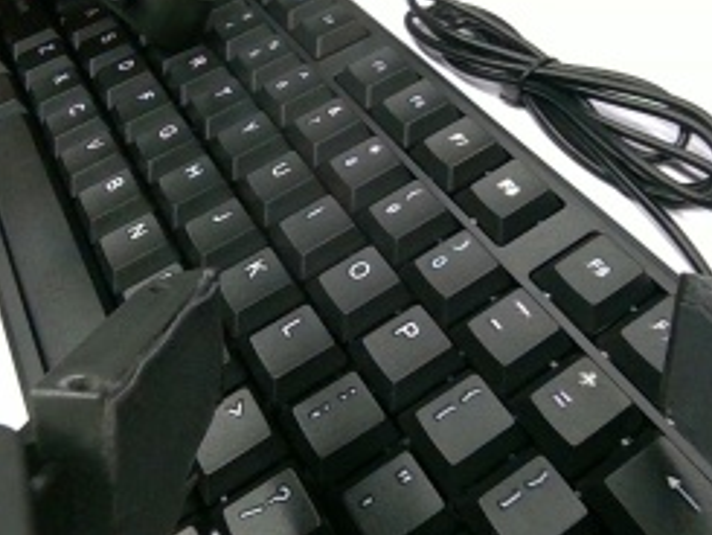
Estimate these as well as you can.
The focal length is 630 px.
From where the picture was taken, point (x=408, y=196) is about 14.7 cm away.
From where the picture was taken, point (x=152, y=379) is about 6.7 cm away.
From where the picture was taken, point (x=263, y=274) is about 14.2 cm away.
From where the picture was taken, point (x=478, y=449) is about 11.2 cm away.
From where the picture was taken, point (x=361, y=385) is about 12.3 cm away.
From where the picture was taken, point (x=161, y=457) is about 7.0 cm away.
